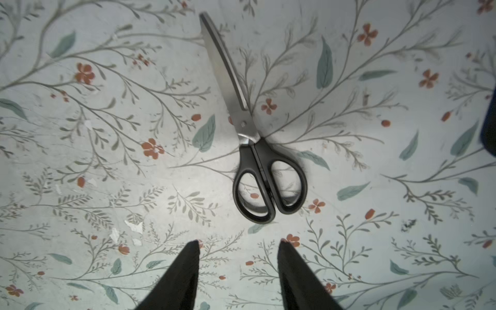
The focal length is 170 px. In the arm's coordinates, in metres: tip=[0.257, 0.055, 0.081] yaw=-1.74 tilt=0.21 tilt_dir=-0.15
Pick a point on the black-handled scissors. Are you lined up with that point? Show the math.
Black-handled scissors: at (259, 156)
Going straight down, the gripper lands at: (242, 184)
Gap right in the picture ~ 0.015 m
Gap up in the picture ~ 0.030 m
Picture right, in the arm's axes = (cos(yaw), sin(yaw)) = (cos(-1.74), sin(-1.74)) = (-0.168, -0.986)
Picture up, in the arm's axes = (-sin(yaw), cos(yaw)) = (0.986, -0.168)
Move = gap right * picture right + gap up * picture up = 0.015 * (-0.168, -0.986) + 0.030 * (0.986, -0.168) = (0.027, -0.020) m
Goal = tip + move = (0.257, 0.055) + (0.027, -0.020) = (0.284, 0.035) m
Length of the move = sqrt(0.027**2 + (-0.020)**2) = 0.034 m
Lined up (within 0.02 m)? 0.034 >= 0.02, so no
